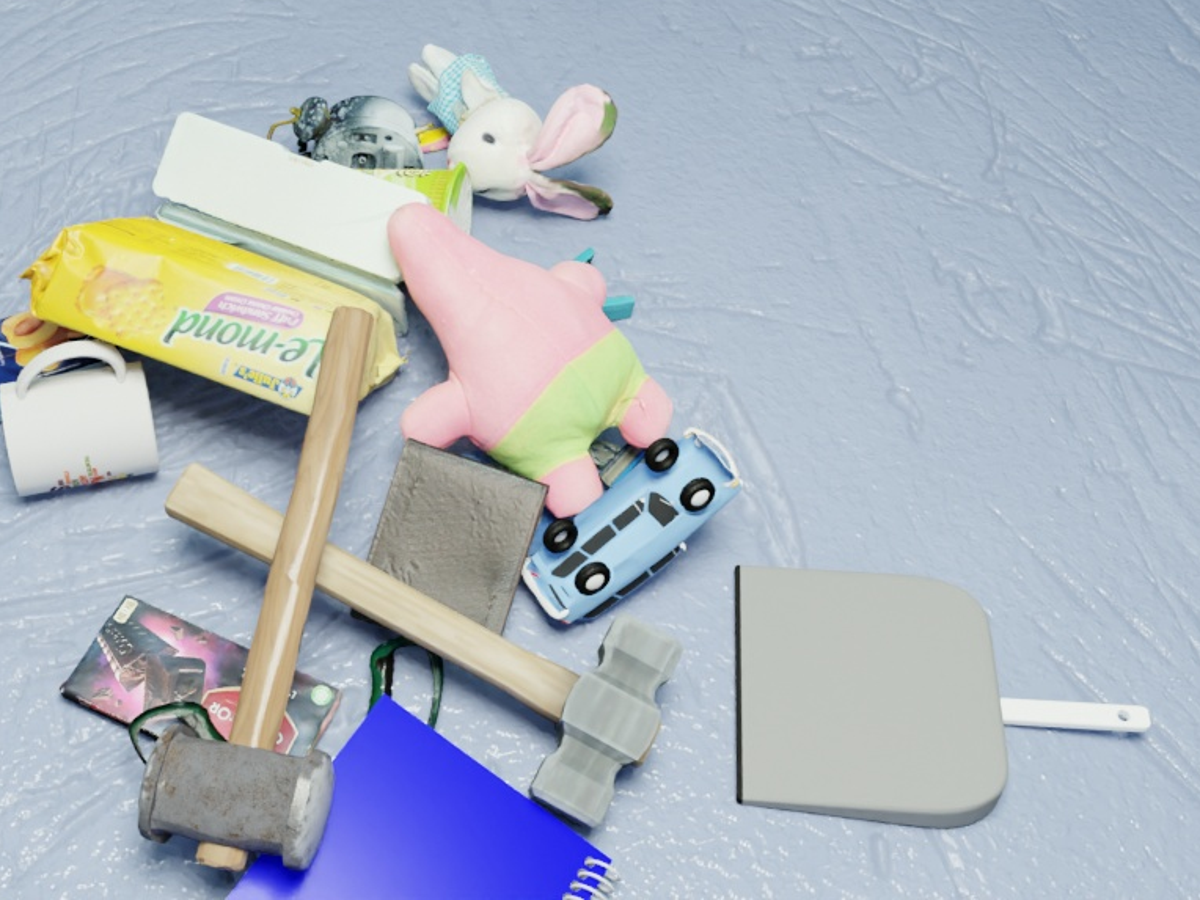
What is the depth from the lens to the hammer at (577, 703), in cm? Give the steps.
Edge pixels: (179, 478), (653, 749)
True size across the view ≈ 32.7 cm
Apparent size = √((653 − 179)² + (749 − 478)²) = 546 px
Focal length ≈ 1440 px
Depth = focal length × true size / apparent size = 1440 × 32.7 / 546 = 86.2 cm
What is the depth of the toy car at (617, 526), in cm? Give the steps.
Edge pixels: (535, 599), (728, 454)
True size across the view ≈ 15.5 cm
Apparent size = √((728 − 535)² + (599 − 454)²) = 241 px
Depth = focal length × true size / apparent size = 1440 × 15.5 / 241 = 92.6 cm
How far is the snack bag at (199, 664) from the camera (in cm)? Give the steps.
Edge pixels: (91, 645), (319, 744)
True size across the view ≈ 15.0 cm
Apparent size = √((319 − 91)² + (744 − 645)²) = 249 px
Depth = focal length × true size / apparent size = 1440 × 15.0 / 249 = 86.7 cm
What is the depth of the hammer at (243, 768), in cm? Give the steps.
Edge pixels: (339, 307), (289, 865)
True size across the view ≈ 31.9 cm
Apparent size = √((339 − 289)² + (865 − 307)²) = 560 px
Depth = focal length × true size / apparent size = 1440 × 31.9 / 560 = 82.0 cm
